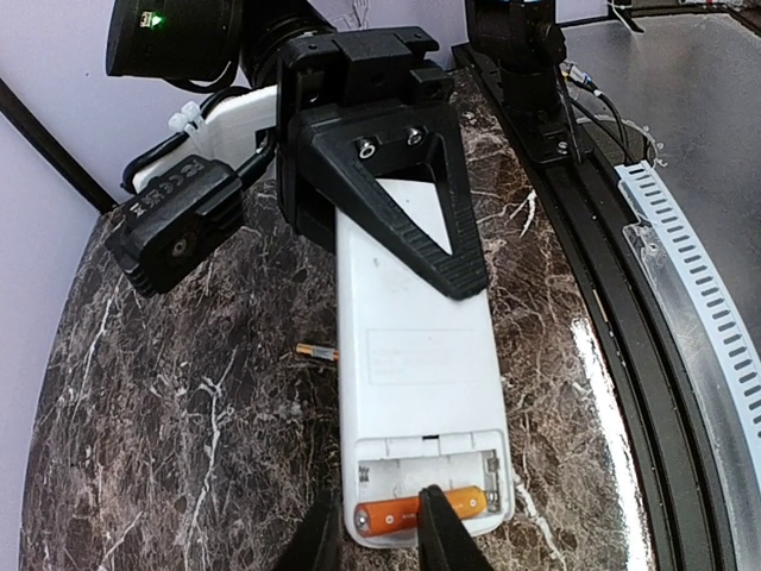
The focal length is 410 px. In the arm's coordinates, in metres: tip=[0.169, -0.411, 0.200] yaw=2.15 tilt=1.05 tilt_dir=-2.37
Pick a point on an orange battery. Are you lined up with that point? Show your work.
Orange battery: pixel (376, 518)
Spot straight below the gripper: (395, 505)
Gap right in the image: about -0.005 m
Gap up in the image: about -0.004 m
Image right, in the arm's axes = (cos(yaw), sin(yaw)) = (cos(2.15), sin(2.15)) = (-0.547, 0.837)
Image up, in the arm's axes = (-sin(yaw), cos(yaw)) = (-0.837, -0.547)
Move = gap right * image right + gap up * image up = -0.005 * (-0.547, 0.837) + (-0.004) * (-0.837, -0.547) = (0.006, -0.002) m
Target = tip + move = (0.169, -0.411) + (0.006, -0.002) = (0.175, -0.413) m
Length of the move = sqrt(0.006^2 + (-0.002)^2) = 0.006 m
Lined up (within 0.02 m)? 0.006 < 0.02, so yes
